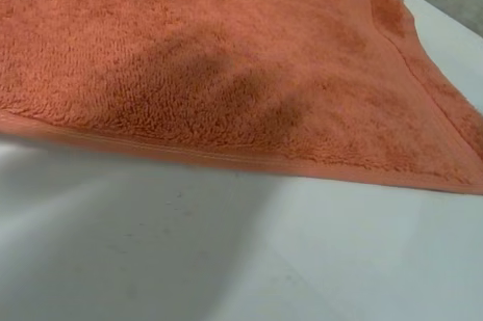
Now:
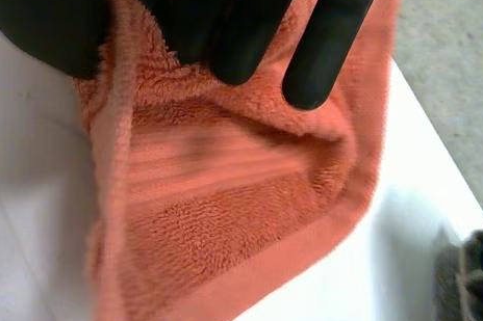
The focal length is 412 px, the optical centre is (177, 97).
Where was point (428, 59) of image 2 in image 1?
[478, 2]
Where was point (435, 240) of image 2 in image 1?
out of view
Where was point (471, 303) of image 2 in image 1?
out of view
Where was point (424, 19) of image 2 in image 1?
out of view
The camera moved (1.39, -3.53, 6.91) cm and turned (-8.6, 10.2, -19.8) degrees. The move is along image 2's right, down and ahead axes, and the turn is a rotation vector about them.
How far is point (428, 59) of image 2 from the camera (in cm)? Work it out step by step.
Same point in image 1: (478, 2)
Lens distortion: too large to triangulate
Depth by eye: about 52.5 cm
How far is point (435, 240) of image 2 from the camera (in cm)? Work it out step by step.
Same point in image 1: out of view, so can't triangulate
Depth by eye: about 33.0 cm
